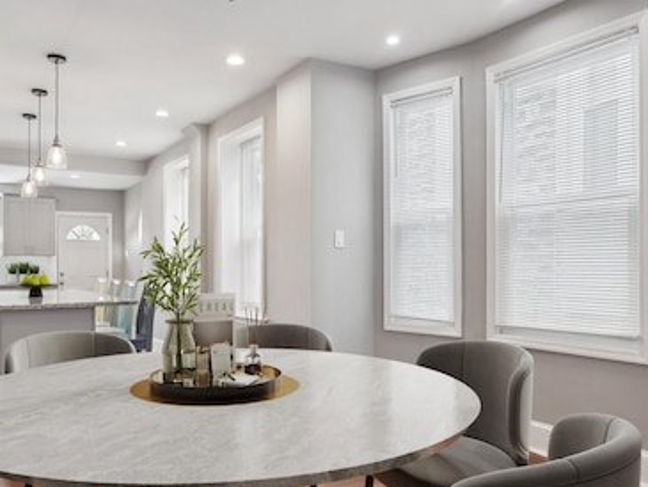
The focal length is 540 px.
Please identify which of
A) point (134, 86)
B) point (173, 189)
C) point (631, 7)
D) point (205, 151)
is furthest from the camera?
point (173, 189)

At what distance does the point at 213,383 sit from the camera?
1518 mm

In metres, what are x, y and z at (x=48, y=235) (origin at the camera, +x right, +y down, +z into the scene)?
(-4.40, -0.12, 8.29)

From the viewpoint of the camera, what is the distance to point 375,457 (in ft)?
3.36

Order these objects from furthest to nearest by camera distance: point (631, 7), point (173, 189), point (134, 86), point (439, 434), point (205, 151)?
point (173, 189), point (205, 151), point (134, 86), point (631, 7), point (439, 434)

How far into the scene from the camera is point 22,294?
4.90 m

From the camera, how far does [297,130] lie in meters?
4.09

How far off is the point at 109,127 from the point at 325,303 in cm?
341

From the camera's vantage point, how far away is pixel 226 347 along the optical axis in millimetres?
1561

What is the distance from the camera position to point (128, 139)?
20.8 feet

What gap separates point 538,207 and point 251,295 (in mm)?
2729

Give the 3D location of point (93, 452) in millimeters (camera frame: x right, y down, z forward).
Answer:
(-452, 408, 1007)

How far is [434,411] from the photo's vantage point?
136 cm

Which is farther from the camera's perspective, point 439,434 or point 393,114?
point 393,114

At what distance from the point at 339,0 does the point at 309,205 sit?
1.37 m

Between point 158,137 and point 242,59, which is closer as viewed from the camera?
point 242,59

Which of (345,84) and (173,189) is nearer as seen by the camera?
(345,84)

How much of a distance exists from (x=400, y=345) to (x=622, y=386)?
1.50m

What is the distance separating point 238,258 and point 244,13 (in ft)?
8.34

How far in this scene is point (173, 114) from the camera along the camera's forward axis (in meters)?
5.35

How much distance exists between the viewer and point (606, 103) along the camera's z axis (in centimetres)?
307

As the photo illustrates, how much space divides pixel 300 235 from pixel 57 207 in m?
6.12

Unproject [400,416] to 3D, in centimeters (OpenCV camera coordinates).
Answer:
(18, 42, 131)
